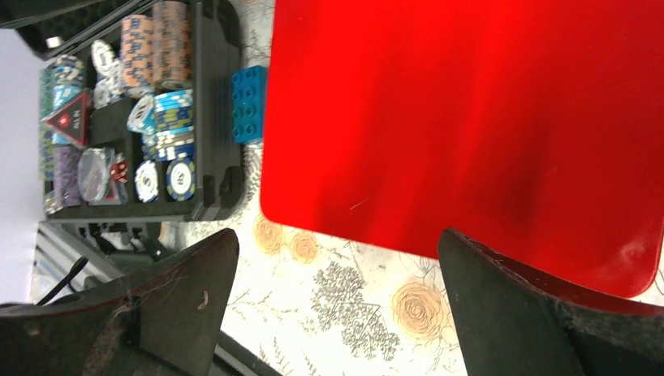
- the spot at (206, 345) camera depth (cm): 11.5
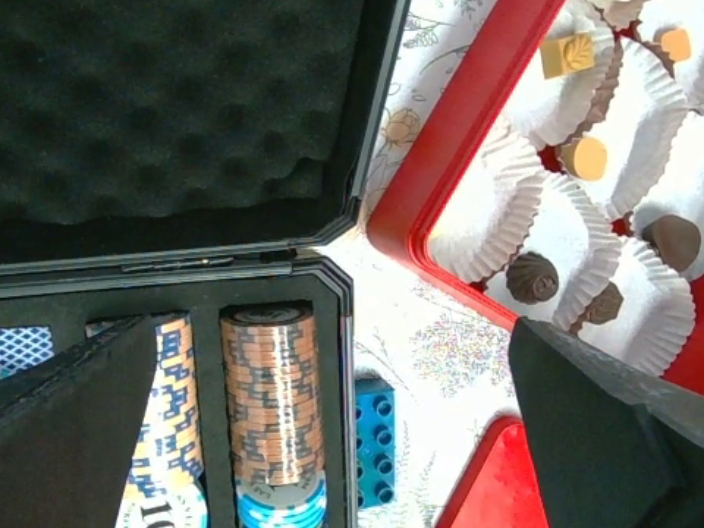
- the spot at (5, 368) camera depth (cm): 24.4
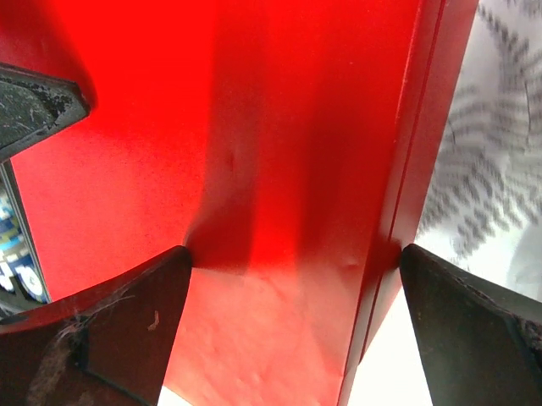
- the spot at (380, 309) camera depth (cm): 13.6
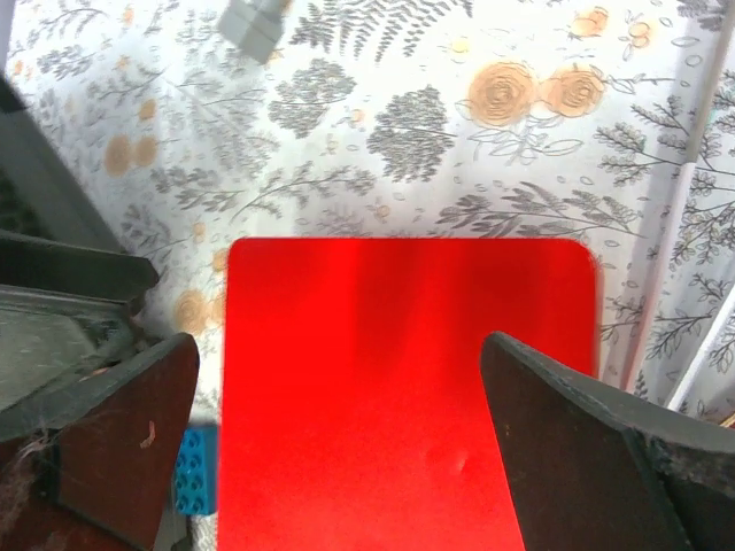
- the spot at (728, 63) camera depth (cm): 25.3
